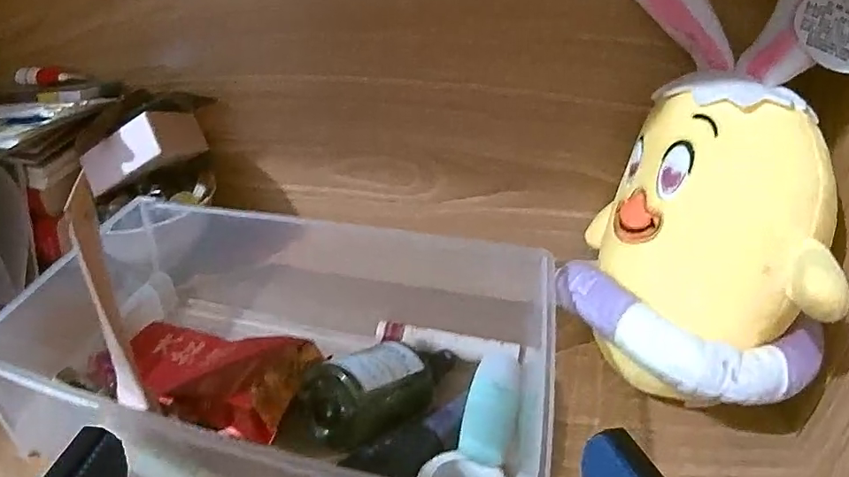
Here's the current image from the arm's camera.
Question: In a left-right flipped copy of this picture, which side would the dark green bottle near (x=367, y=391) be on relative to the yellow bunny-eared chick plush near (x=712, y=283), right or left?
Answer: right

Question: To move the yellow bunny-eared chick plush near (x=712, y=283) toward the middle of the image, do I slide it right or left?
Answer: left

Question: If the red packet near (x=205, y=380) were pushed straight away from the dark green bottle near (x=367, y=391), which way would it move from the camera's view, left or right?
Answer: left

Question: If the robot must leave behind whichever item appears nearer the bottom of the photo, which of the dark green bottle near (x=367, y=391) or the yellow bunny-eared chick plush near (x=712, y=283) does it take?
Answer: the yellow bunny-eared chick plush

